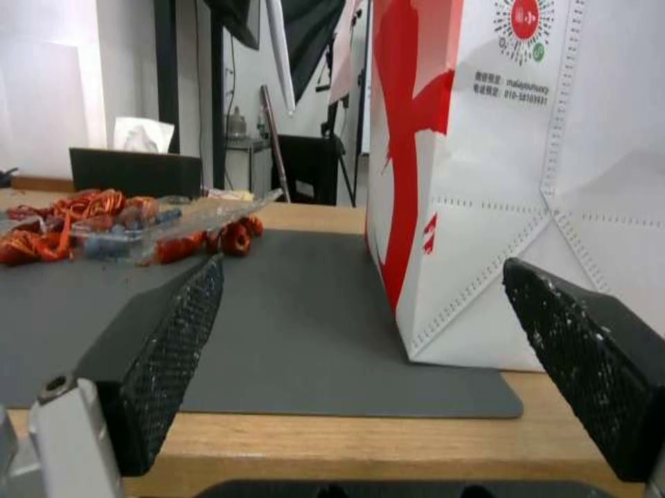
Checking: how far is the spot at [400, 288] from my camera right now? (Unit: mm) about 295 millimetres
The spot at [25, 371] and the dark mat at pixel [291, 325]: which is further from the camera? the dark mat at pixel [291, 325]
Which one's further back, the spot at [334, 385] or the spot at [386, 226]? the spot at [386, 226]
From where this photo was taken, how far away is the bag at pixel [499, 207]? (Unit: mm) about 245 millimetres
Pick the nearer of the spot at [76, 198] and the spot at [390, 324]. the spot at [390, 324]
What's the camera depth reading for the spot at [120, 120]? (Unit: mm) about 745 millimetres
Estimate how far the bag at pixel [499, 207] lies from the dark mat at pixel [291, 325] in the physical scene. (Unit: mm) about 193 millimetres
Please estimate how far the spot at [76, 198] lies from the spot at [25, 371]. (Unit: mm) about 317 millimetres
